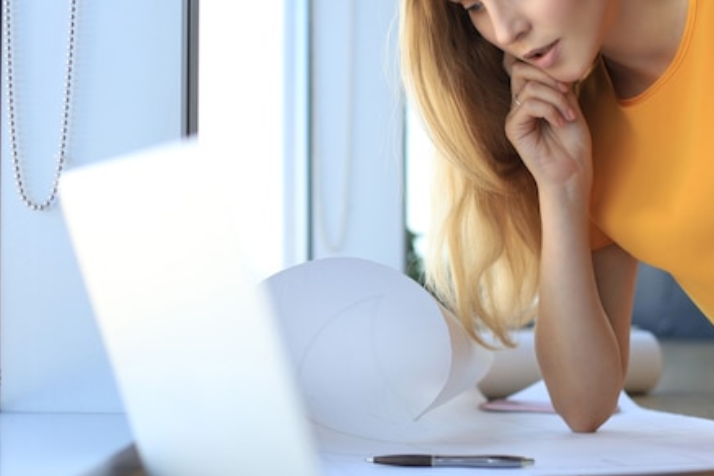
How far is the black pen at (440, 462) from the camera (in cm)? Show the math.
Opposite edges: (367, 460), (533, 462)
Actual size across the view ≈ 14.8 cm
Size in the image = √((533 - 367)² + (462 - 460)²) = 166 px
Focal length ≈ 1220 px
Distance = focal length · actual size / size in the image = 1220 · 14.8 / 166 = 108.8 cm
